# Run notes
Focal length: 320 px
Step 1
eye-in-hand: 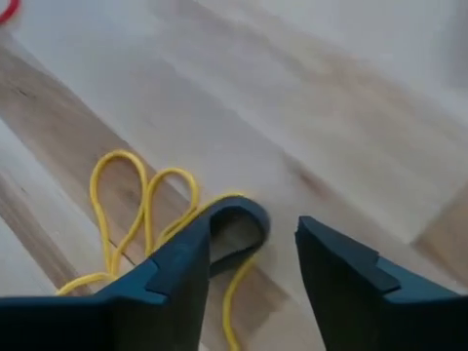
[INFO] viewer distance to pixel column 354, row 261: 7 centimetres
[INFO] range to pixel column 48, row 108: 17 centimetres
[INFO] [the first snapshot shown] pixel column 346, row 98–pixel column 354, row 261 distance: 7 centimetres
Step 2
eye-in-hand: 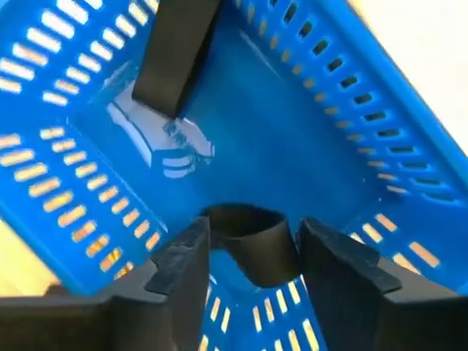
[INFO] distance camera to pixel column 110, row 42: 12 centimetres
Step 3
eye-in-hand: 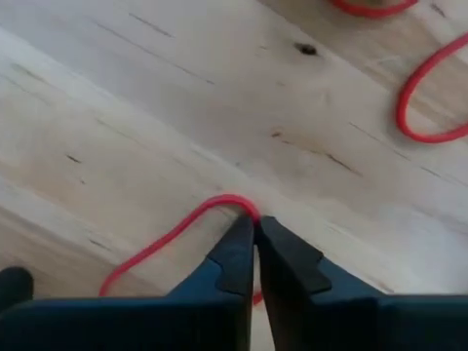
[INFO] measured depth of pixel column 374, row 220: 11 centimetres
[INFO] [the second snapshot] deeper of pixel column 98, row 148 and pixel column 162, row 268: pixel column 98, row 148
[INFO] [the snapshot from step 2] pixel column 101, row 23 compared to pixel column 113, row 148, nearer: pixel column 101, row 23
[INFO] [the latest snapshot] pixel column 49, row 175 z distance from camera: 11 centimetres
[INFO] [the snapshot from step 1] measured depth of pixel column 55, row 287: 17 centimetres
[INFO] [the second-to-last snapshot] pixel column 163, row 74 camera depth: 12 centimetres
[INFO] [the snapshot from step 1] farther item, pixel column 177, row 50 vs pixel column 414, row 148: pixel column 177, row 50
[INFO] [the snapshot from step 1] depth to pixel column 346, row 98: 12 centimetres
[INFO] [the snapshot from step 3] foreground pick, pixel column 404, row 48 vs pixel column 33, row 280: pixel column 404, row 48
